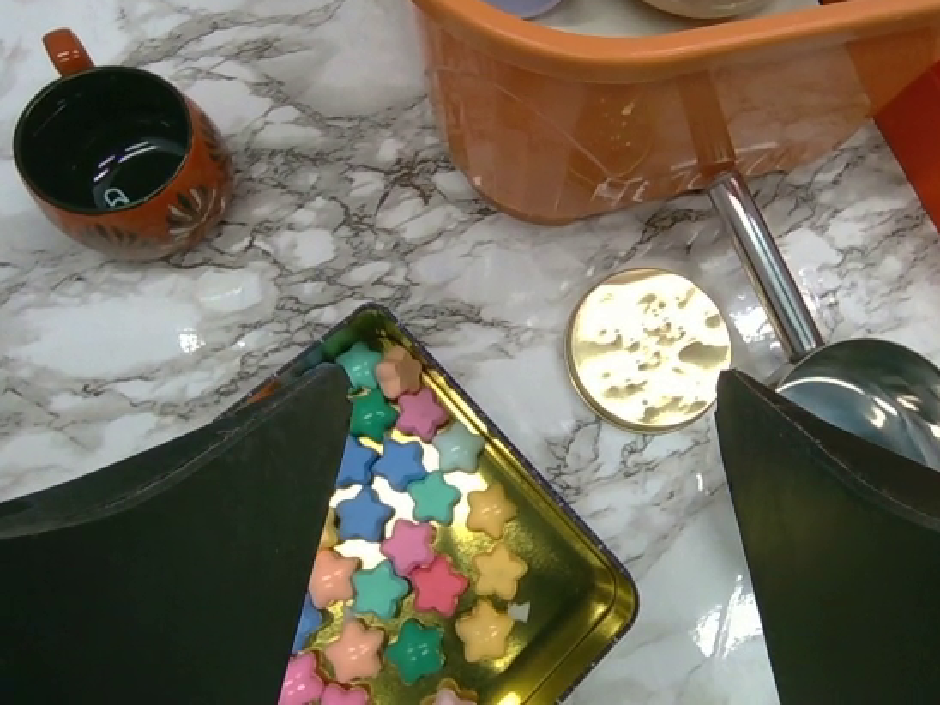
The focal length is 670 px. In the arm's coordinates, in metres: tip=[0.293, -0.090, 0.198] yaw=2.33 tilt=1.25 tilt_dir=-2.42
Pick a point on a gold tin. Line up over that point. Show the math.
Gold tin: pixel (577, 601)
Going straight down, the gripper lands at: (498, 475)
Error right in the image: about 0.036 m
Error up in the image: about -0.052 m
Image right, in the arm's axes = (cos(yaw), sin(yaw)) = (cos(2.33), sin(2.33)) = (-0.688, 0.725)
Image up, in the arm's axes = (-sin(yaw), cos(yaw)) = (-0.725, -0.688)
Move = error right * image right + error up * image up = 0.036 * (-0.688, 0.725) + (-0.052) * (-0.725, -0.688) = (0.013, 0.062) m
New position = tip + move = (0.293, -0.090) + (0.013, 0.062) = (0.306, -0.028) m
Length of the move = sqrt(0.013^2 + 0.062^2) = 0.063 m
Lined up to begin with (within 0.02 m)? 0.063 >= 0.02, so no
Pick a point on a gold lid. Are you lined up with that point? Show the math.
Gold lid: pixel (649, 343)
Going straight down, the gripper lands at: (498, 475)
Error right in the image: about 0.074 m
Error up in the image: about 0.066 m
Image right, in the arm's axes = (cos(yaw), sin(yaw)) = (cos(2.33), sin(2.33)) = (-0.688, 0.725)
Image up, in the arm's axes = (-sin(yaw), cos(yaw)) = (-0.725, -0.688)
Move = error right * image right + error up * image up = 0.074 * (-0.688, 0.725) + 0.066 * (-0.725, -0.688) = (-0.099, 0.008) m
New position = tip + move = (0.293, -0.090) + (-0.099, 0.008) = (0.194, -0.082) m
Length of the move = sqrt((-0.099)^2 + 0.008^2) = 0.099 m
Lined up (within 0.02 m)? 0.099 >= 0.02, so no
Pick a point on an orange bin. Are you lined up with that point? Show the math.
Orange bin: pixel (561, 122)
Going straight down, the gripper lands at: (498, 475)
Error right in the image: about 0.015 m
Error up in the image: about 0.112 m
Image right, in the arm's axes = (cos(yaw), sin(yaw)) = (cos(2.33), sin(2.33)) = (-0.688, 0.725)
Image up, in the arm's axes = (-sin(yaw), cos(yaw)) = (-0.725, -0.688)
Move = error right * image right + error up * image up = 0.015 * (-0.688, 0.725) + 0.112 * (-0.725, -0.688) = (-0.092, -0.066) m
New position = tip + move = (0.293, -0.090) + (-0.092, -0.066) = (0.201, -0.156) m
Length of the move = sqrt((-0.092)^2 + (-0.066)^2) = 0.113 m
Lined up (within 0.02 m)? 0.113 >= 0.02, so no
